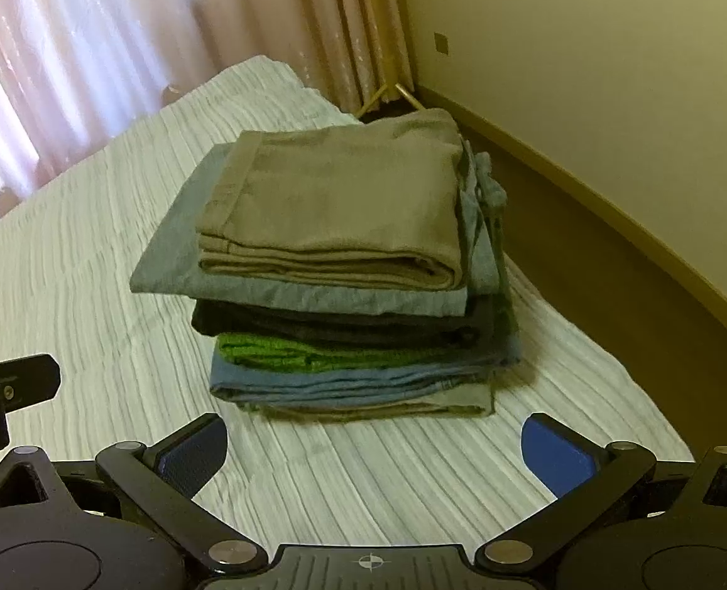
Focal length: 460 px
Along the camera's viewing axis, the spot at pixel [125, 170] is 92.4 cm out.
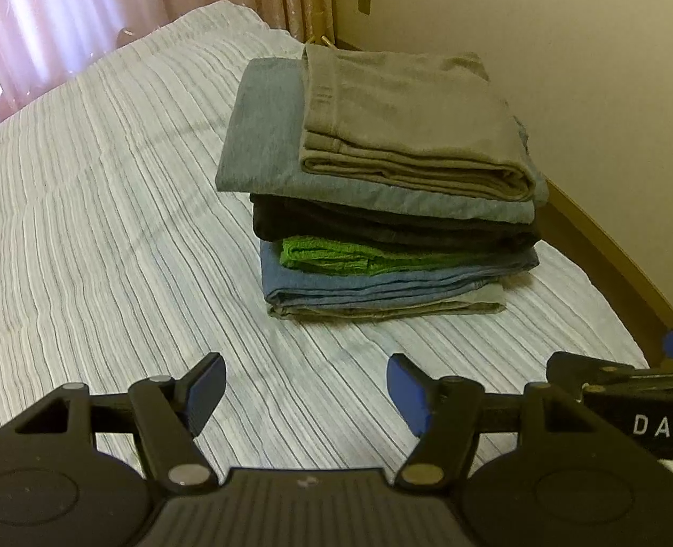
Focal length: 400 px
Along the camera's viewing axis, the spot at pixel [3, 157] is 66.6 cm out.
